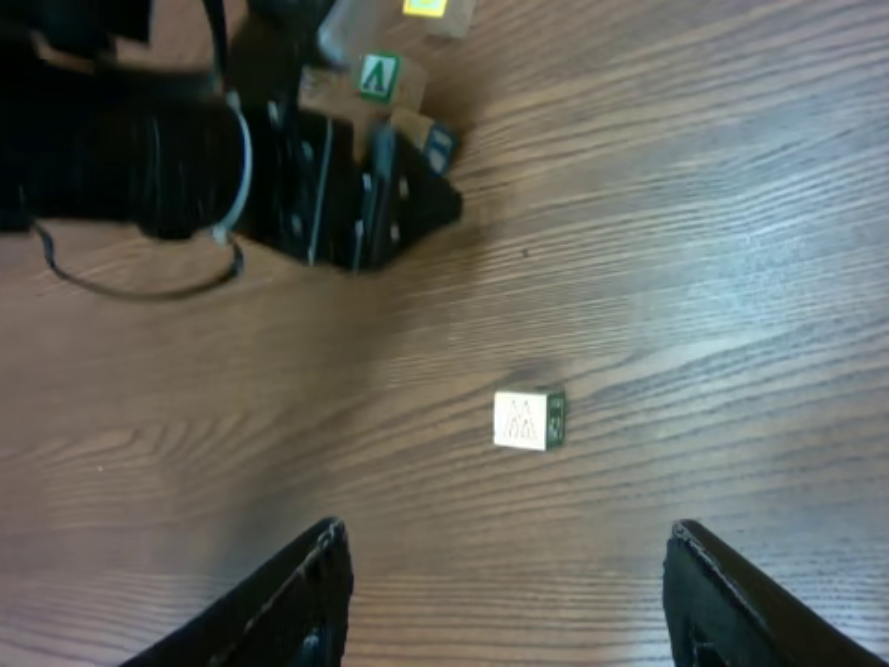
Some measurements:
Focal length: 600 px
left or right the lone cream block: Right
